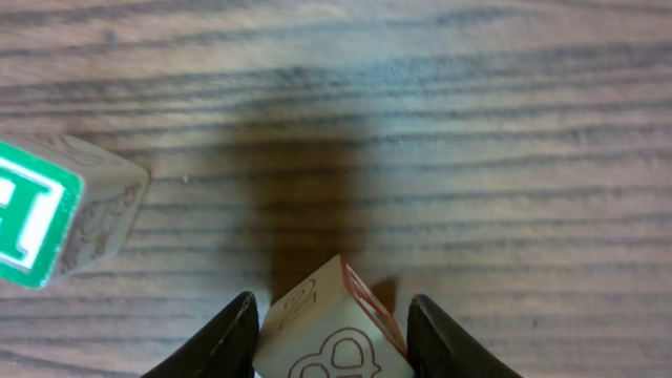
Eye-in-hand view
(1) State the gripper-frame displacement from the fingertips to the block at <74, 189>.
Solution: left 5.9cm, then up 3.9cm, then back 0.2cm
